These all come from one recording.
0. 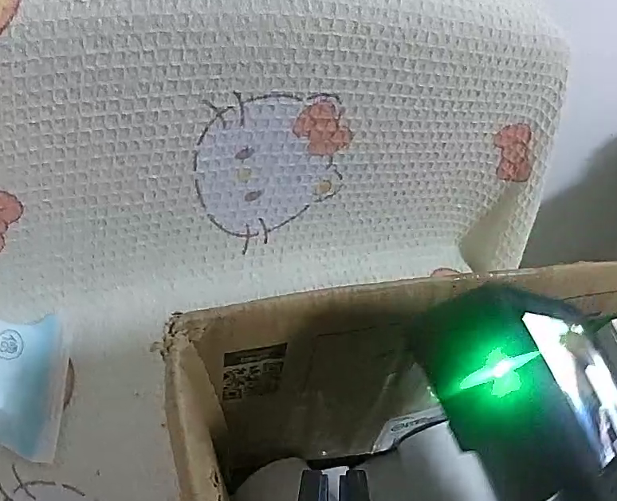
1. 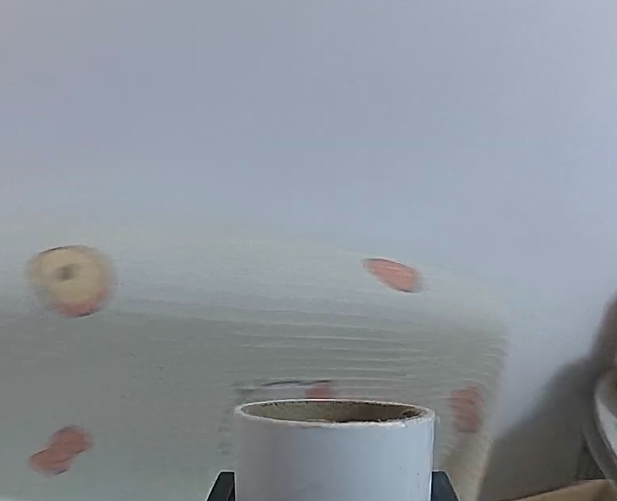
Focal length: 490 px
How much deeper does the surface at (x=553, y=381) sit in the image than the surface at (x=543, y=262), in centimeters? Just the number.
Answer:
11.4
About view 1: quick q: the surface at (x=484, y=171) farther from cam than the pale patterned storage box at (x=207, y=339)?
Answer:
Yes.
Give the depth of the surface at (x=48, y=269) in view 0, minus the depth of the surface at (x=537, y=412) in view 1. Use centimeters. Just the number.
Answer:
-42.3
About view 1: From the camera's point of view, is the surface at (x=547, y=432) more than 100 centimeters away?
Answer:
No.
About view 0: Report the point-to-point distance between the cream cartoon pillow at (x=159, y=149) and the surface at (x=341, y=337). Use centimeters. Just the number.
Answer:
19.5
